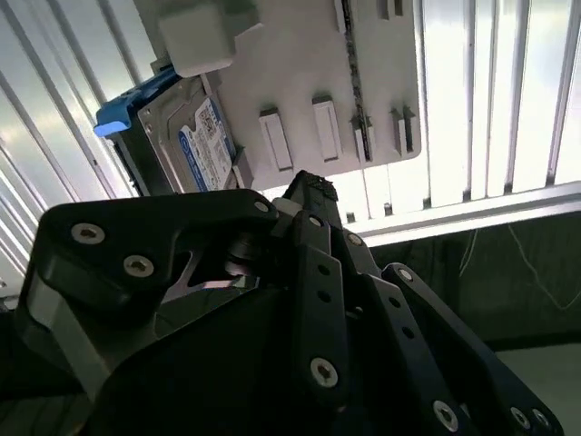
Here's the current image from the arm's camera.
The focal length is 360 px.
- Depth-wise, how much farther is the surface at [77, 162] than the surface at [253, 316]? No need to be exact. Use a full sentence.
- The range offset of the surface at [77, 162] beyond the surface at [253, 316] is 28 cm.
- the depth at the surface at [190, 194]? No need to be exact. Use a full sentence.
- The range from the camera to the surface at [190, 194] is 10 cm.
- Who's farther from the camera here, the surface at [571, 235] or the surface at [141, 243]? Use a full sentence.
- Of the surface at [571, 235] and the surface at [141, 243], the more remote from the camera is the surface at [571, 235].
- I'd like the distance from the camera to the surface at [218, 347]. No need to be exact. Use a full sentence.
- By my estimate, the surface at [218, 347] is 7 cm from the camera.
- camera to the surface at [386, 226] distance pls
No need to be exact. Use a full sentence.
- Along the camera's viewing axis, the surface at [386, 226] is 39 cm out.
- Roughly how far is the surface at [386, 226] from the surface at [141, 243] in the actual scene? No need to be exact. Use a full sentence.
- A straight line from the surface at [386, 226] to the surface at [141, 243] would be 34 cm long.
